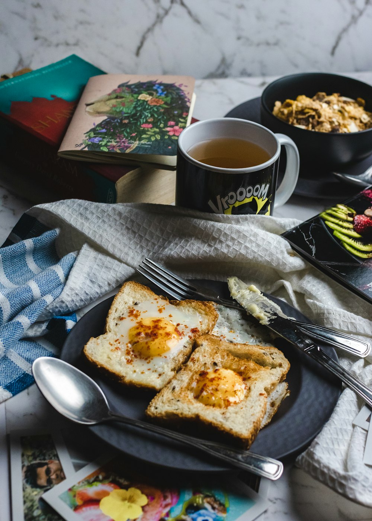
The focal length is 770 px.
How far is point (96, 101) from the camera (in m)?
0.757
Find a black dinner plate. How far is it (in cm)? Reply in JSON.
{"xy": [173, 453], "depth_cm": 50.0}
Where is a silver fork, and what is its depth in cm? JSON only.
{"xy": [209, 294], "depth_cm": 61.3}
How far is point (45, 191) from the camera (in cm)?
75.9
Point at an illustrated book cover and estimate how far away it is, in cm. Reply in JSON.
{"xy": [130, 120], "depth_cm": 73.2}
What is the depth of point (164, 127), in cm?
72.0
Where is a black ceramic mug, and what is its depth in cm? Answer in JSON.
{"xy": [234, 180], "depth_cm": 61.8}
